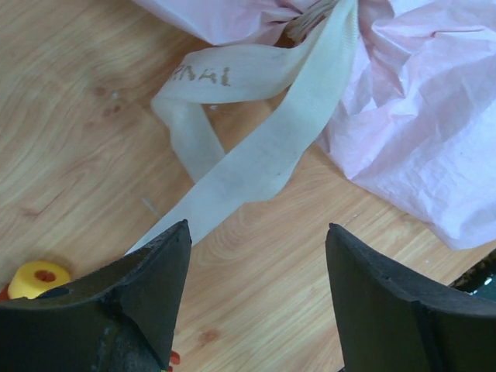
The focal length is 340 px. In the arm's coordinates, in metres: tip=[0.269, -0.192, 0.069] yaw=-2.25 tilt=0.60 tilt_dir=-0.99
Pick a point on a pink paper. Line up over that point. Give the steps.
Pink paper: at (452, 135)
Going straight down, the gripper lands at: (246, 205)
Error right in the picture ≈ 0.100 m
Error up in the picture ≈ 0.038 m
Picture right, in the arm's axes = (cos(yaw), sin(yaw)) = (cos(-2.25), sin(-2.25)) = (-0.628, -0.778)
Picture up, in the arm's axes = (-sin(yaw), cos(yaw)) = (0.778, -0.628)
Move = error right × picture right + error up × picture up = 0.100 × (-0.628, -0.778) + 0.038 × (0.778, -0.628) = (-0.033, -0.102) m
Goal = tip + move = (0.269, -0.192) + (-0.033, -0.102) = (0.236, -0.294) m
Distance to move = √((-0.033)² + (-0.102)²) = 0.107 m
Lined up before moving (within 0.02 m)? 0.107 ≥ 0.02, so no
